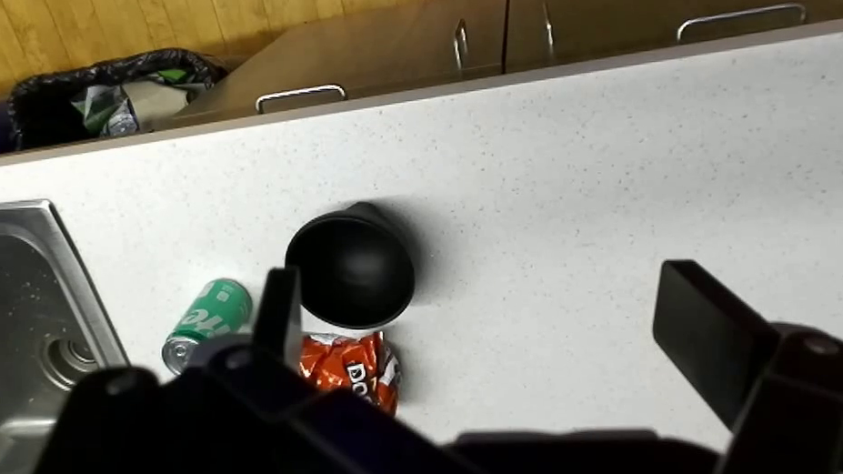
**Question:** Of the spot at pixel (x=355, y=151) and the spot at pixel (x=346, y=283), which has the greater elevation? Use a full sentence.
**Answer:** The one that's higher is the spot at pixel (x=346, y=283).

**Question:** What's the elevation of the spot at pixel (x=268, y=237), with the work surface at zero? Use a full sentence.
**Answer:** The spot at pixel (x=268, y=237) is 0.0 cm above the work surface.

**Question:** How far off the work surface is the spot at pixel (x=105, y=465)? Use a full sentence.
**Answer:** The spot at pixel (x=105, y=465) is 50.3 cm above the work surface.

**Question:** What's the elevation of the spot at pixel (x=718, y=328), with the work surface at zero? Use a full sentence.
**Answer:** Relative to the work surface, the height of the spot at pixel (x=718, y=328) is 44.0 cm.

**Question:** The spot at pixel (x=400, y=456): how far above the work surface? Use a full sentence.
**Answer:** Measured up from the work surface, the spot at pixel (x=400, y=456) is at 49.8 cm.

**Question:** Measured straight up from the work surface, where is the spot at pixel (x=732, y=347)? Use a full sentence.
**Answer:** The spot at pixel (x=732, y=347) is 44.5 cm above the work surface.

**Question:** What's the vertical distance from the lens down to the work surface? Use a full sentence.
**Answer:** The lens's height over the work surface is 55.8 cm.

